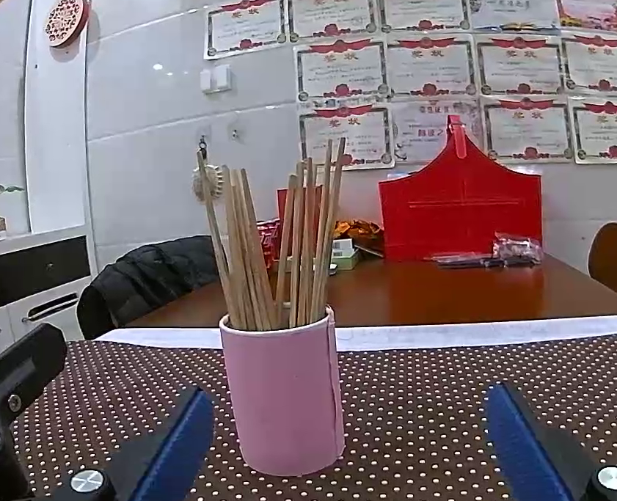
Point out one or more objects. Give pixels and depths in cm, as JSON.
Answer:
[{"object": "red holder", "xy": [459, 219], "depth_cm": 106.4}]

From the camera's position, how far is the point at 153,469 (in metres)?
0.081

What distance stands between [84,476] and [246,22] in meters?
1.478

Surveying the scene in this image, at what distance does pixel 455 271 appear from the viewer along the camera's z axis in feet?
3.055

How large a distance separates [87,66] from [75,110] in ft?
0.572

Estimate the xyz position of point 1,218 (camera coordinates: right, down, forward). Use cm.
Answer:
(-94.9, -10.9, 115.8)

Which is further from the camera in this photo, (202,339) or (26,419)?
(202,339)

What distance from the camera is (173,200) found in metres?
1.463

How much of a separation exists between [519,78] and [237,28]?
2.907 ft

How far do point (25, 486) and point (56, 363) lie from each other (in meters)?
0.060

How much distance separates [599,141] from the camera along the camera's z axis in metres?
1.115

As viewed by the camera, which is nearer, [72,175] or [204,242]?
[204,242]

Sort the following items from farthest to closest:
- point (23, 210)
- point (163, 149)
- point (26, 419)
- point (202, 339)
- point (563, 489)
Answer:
point (23, 210) → point (163, 149) → point (202, 339) → point (26, 419) → point (563, 489)

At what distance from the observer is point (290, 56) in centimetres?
130.5

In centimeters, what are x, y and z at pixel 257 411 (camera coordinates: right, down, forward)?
(-3.5, 10.6, 28.8)

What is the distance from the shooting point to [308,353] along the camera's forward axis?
283mm

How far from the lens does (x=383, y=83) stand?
49.29 inches

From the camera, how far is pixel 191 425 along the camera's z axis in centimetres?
10.1
